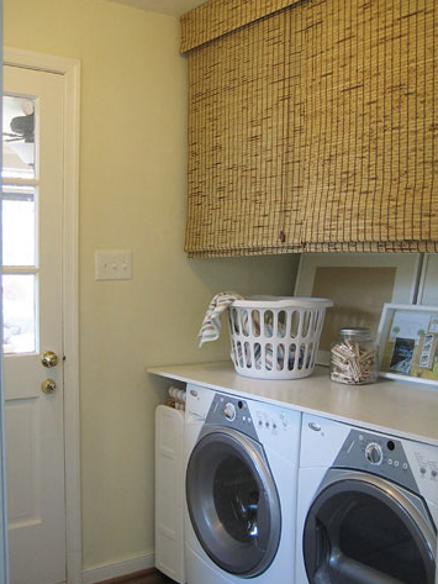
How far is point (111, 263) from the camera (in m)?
2.566
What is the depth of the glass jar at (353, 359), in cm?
223.4
